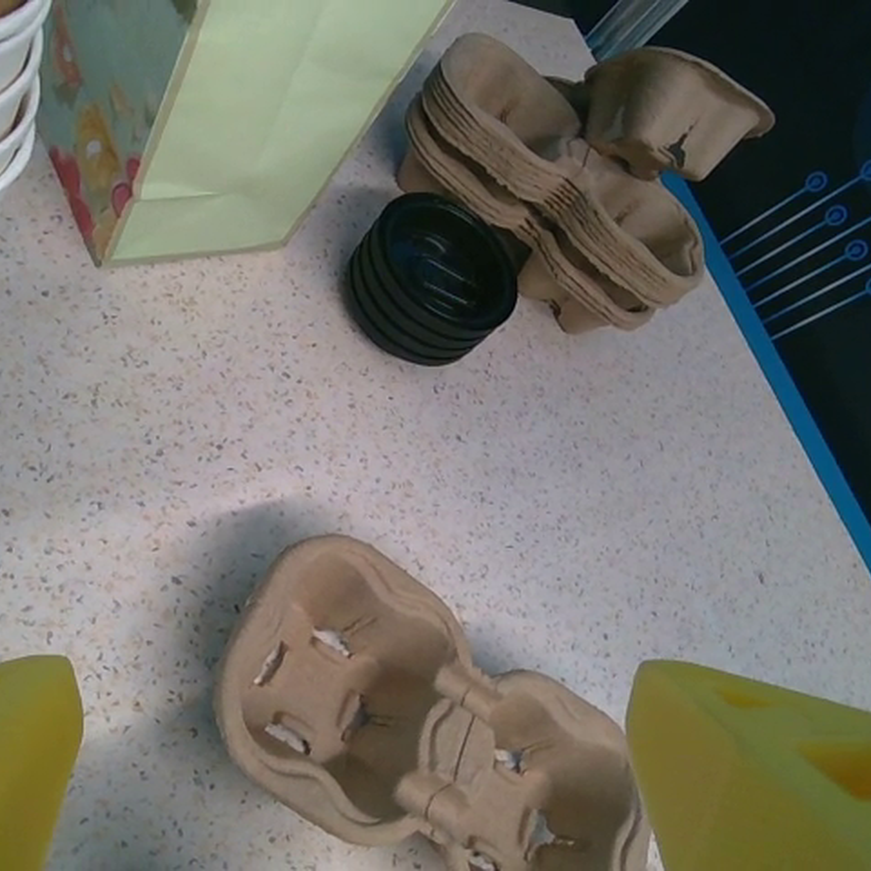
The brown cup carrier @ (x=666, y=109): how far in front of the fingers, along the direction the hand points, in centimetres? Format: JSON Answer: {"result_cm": 37.9}
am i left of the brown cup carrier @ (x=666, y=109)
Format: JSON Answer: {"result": true}
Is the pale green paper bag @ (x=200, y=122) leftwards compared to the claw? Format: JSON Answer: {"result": true}
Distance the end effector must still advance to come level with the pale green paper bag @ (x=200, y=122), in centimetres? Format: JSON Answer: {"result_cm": 23.0}
